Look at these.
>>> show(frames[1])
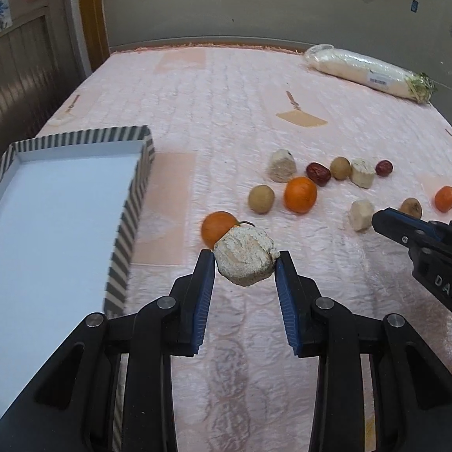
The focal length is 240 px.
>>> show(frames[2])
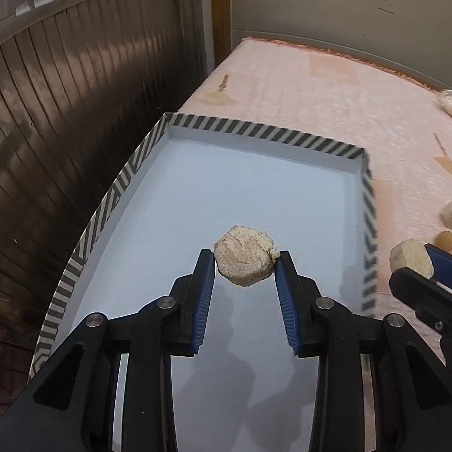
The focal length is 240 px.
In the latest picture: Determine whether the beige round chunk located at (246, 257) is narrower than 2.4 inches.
Yes.

